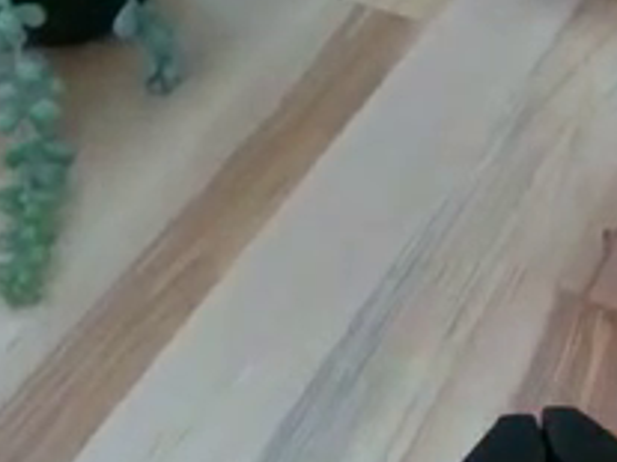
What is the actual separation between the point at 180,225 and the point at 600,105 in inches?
5.58

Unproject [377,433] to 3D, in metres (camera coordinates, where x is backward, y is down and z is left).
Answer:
(-0.254, 0.054, -0.019)

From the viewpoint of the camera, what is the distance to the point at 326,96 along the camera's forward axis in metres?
0.338

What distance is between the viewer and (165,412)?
27.1 cm

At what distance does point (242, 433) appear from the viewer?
26.2 centimetres

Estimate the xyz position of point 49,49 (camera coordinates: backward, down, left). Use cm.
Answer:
(-37.8, -6.7, 9.4)

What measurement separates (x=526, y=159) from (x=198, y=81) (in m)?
0.122

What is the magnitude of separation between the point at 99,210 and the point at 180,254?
35 mm

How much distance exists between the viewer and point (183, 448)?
0.263 m

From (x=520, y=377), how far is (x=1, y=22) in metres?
0.201

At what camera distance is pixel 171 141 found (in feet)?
1.106

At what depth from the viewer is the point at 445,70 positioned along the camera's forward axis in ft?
1.100

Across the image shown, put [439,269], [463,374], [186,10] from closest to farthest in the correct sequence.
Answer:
[463,374] < [439,269] < [186,10]

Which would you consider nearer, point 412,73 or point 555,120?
point 555,120

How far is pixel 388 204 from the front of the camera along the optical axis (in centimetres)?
30.3

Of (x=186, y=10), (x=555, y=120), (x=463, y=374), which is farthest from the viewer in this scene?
(x=186, y=10)

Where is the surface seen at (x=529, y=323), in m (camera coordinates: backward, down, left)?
(-0.266, 0.026, -0.062)

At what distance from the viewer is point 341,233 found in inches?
11.76

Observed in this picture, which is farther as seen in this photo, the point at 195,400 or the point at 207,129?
the point at 207,129

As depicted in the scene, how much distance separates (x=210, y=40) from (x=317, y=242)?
107 millimetres

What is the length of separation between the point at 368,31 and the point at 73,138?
11.0 centimetres

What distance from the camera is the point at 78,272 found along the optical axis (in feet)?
1.011

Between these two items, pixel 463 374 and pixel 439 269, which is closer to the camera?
pixel 463 374
